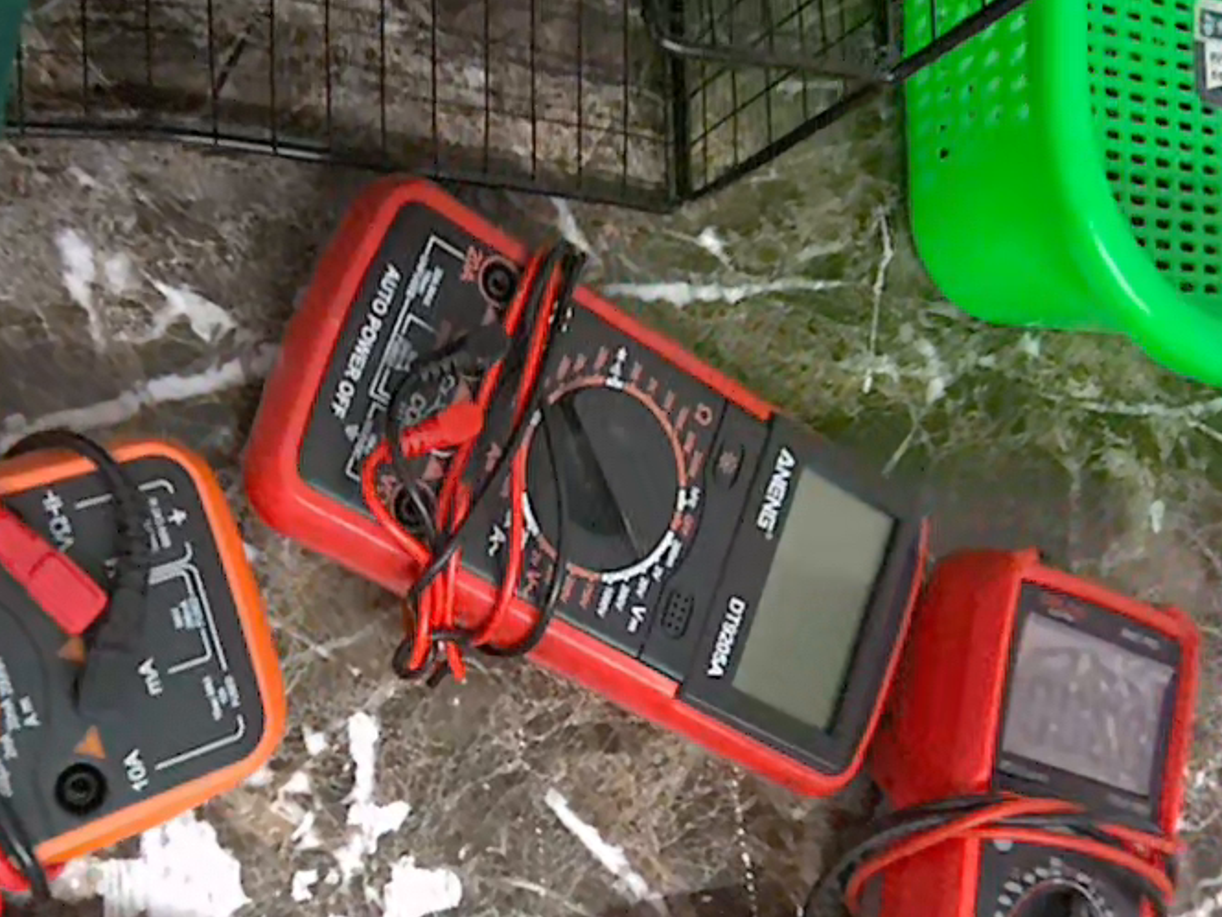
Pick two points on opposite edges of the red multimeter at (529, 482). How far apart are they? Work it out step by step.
True span ≈ 18.2 cm
Endpoints: (279, 363), (897, 657)
Apparent span = √((897 - 279)² + (657 - 363)²) = 684 px
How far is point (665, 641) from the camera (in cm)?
31.8
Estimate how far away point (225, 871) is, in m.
0.31
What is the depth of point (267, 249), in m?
0.32
